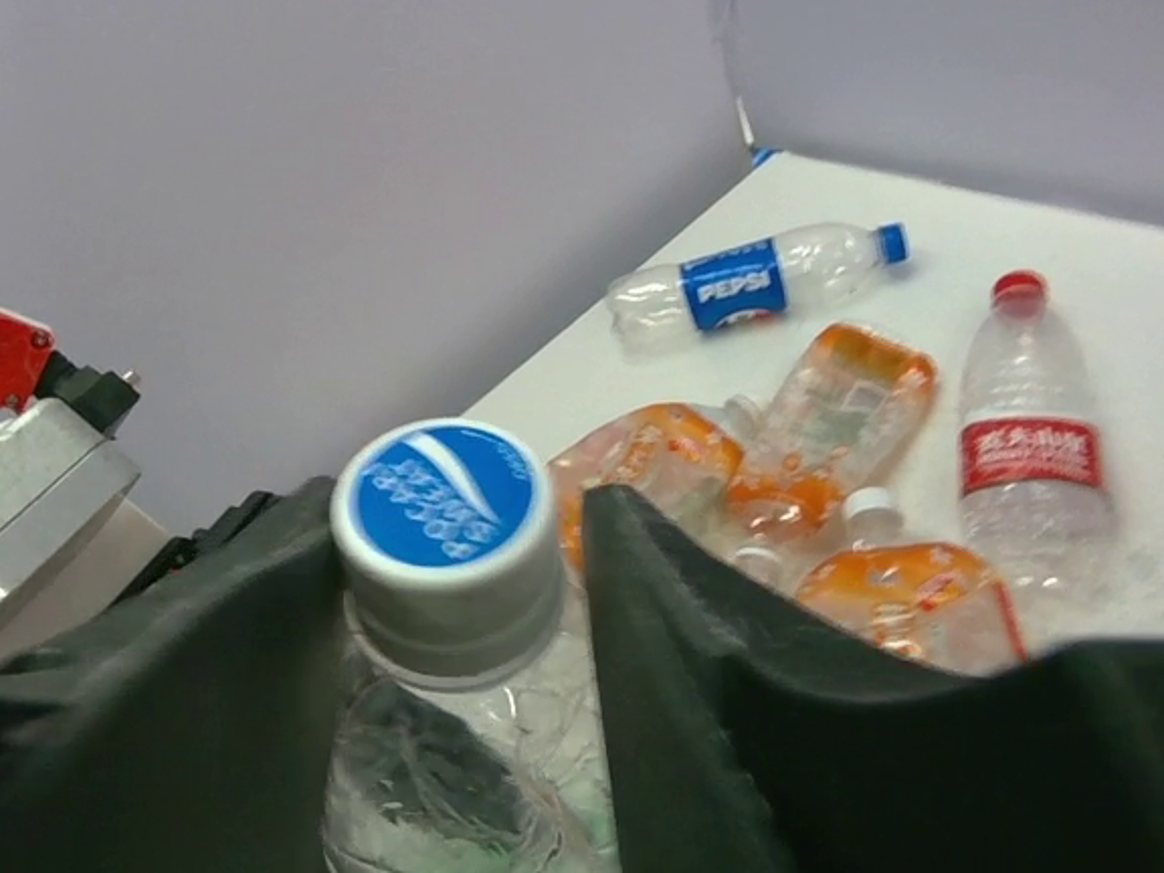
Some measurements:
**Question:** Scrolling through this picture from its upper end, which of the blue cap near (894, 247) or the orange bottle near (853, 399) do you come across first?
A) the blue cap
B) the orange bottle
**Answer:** A) the blue cap

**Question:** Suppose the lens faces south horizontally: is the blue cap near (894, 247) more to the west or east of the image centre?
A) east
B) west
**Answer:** B) west

